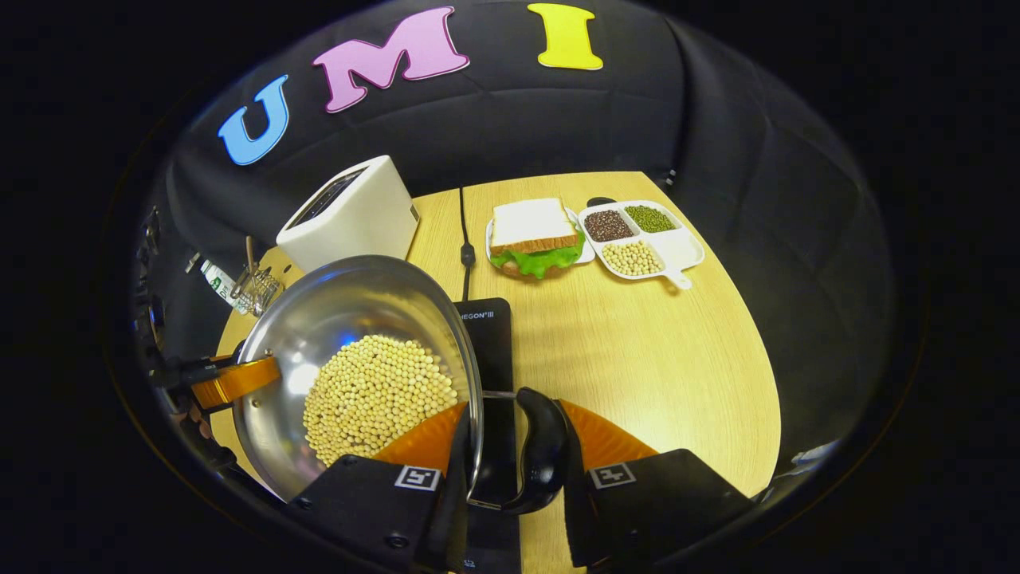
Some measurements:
Q: How much jaw opening does the sandwich require? Round it. Reply in plain English.
A: A grasp on the sandwich requires a jaw opening of about 0.11 metres.
Q: How far does the camera sit from the boxy cream toaster? Round it. Reply in plain English.
A: The z-distance from the camera to the boxy cream toaster is 0.25 metres.
Q: So how far away from us is the sandwich in this picture? Round it. Reply in plain English.
A: In this image, the depth of the sandwich is roughly 0.27 metres.
